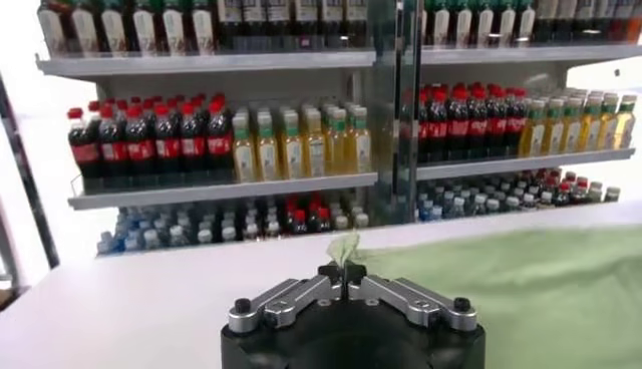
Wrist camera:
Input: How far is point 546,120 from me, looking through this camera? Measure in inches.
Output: 44.6
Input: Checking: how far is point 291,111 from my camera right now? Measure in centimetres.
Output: 101.5
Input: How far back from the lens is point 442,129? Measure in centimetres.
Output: 106.8
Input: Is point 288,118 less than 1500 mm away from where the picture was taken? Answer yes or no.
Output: yes
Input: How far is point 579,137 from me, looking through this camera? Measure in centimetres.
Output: 117.7
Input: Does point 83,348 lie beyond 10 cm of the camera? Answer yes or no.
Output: yes
